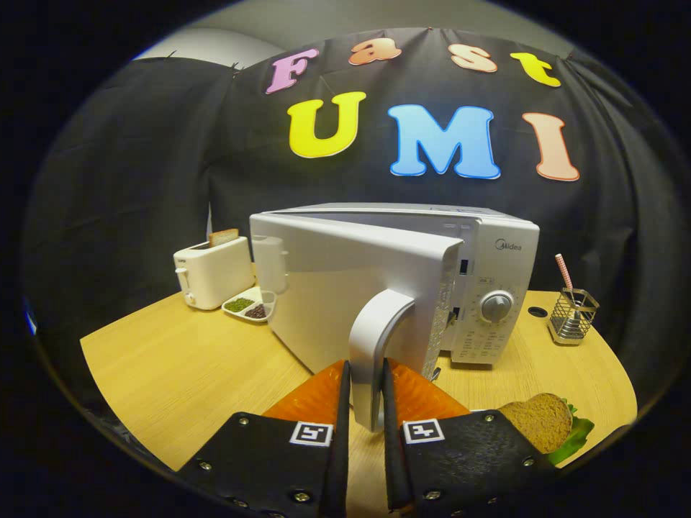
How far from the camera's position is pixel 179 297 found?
0.586 metres

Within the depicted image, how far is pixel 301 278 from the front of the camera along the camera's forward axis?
228 mm

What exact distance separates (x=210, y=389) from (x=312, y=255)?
10.98 inches

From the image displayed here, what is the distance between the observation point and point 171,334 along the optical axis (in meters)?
0.382

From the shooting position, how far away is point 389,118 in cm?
62.9

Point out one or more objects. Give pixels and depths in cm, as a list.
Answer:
- table [186,359]: 30.8 cm
- microwave [402,280]: 13.0 cm

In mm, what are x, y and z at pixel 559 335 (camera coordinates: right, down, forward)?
(401, 163, 282)

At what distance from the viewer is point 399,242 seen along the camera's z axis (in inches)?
5.07

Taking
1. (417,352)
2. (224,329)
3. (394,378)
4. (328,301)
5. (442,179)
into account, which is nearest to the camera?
(394,378)

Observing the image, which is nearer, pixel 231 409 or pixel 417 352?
pixel 417 352

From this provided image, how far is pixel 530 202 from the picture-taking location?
0.521m

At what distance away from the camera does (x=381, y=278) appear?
0.142 metres

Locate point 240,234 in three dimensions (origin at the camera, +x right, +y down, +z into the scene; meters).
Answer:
(-0.466, -0.128, 0.965)

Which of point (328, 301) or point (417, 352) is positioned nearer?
point (417, 352)

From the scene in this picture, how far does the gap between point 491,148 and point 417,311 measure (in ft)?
2.294

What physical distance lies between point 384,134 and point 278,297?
0.658 metres

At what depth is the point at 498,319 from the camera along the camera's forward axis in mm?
238

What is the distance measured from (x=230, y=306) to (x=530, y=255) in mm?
595
